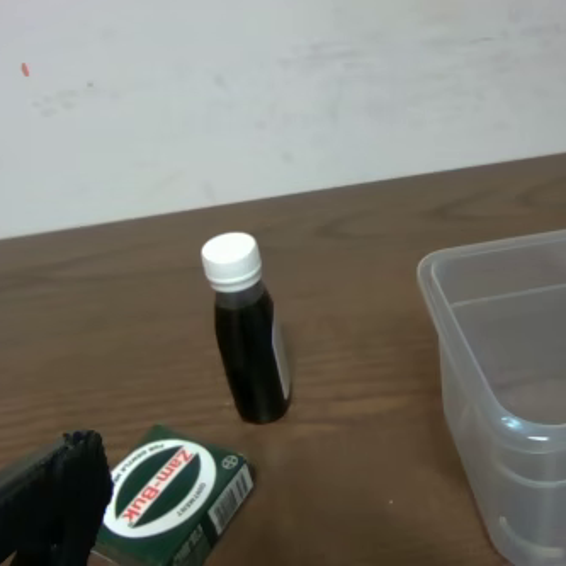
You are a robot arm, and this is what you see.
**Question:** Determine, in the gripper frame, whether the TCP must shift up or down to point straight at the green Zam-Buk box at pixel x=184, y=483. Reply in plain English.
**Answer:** In the end effector's frame, pointing straight at the green Zam-Buk box at pixel x=184, y=483 requires the gripper to move down.

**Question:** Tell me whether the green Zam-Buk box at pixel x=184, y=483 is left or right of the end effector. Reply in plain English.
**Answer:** To reach the green Zam-Buk box at pixel x=184, y=483, the hand has to go left.

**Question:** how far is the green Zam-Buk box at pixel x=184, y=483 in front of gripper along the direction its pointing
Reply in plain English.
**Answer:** Along the gripper's pointing direction, the green Zam-Buk box at pixel x=184, y=483 lies ahead of the fingertips by 13.0 cm.

